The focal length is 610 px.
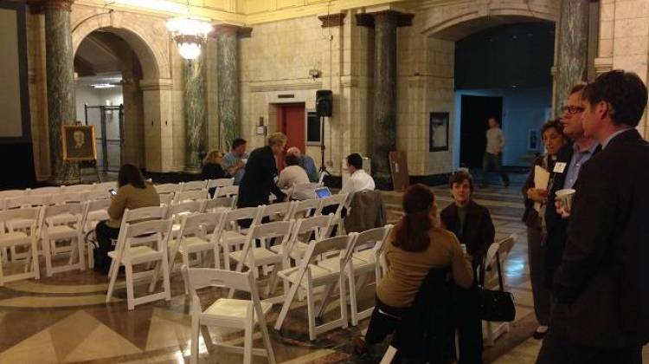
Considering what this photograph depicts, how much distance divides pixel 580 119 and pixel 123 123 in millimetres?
14527

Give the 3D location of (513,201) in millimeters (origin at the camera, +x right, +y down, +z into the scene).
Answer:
(3391, 349, 10883)

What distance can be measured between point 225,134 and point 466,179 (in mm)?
10766

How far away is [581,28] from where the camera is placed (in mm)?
9195

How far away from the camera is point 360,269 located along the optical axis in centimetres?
456

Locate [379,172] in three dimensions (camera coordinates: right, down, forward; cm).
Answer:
(115, -21, 1269)

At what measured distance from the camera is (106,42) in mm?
15680

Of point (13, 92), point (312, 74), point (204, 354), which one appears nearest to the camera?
point (204, 354)

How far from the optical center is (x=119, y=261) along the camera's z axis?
504 centimetres

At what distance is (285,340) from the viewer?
4184 mm

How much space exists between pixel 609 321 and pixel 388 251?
1.51 metres

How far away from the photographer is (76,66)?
18.1 m

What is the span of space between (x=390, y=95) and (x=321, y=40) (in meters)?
2.08

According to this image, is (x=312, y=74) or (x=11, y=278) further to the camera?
(x=312, y=74)

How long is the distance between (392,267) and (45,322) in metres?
2.89

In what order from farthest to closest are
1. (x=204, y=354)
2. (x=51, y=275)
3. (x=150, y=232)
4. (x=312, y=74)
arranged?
1. (x=312, y=74)
2. (x=51, y=275)
3. (x=150, y=232)
4. (x=204, y=354)

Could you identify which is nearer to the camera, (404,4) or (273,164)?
(273,164)

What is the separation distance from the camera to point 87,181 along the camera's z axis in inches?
481

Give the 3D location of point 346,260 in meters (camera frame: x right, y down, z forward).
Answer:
(0.16, 0.56, 4.32)

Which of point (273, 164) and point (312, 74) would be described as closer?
point (273, 164)

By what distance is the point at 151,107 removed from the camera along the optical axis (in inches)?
558

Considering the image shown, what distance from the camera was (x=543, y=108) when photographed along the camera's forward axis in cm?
1694

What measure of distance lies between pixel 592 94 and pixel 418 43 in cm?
1092
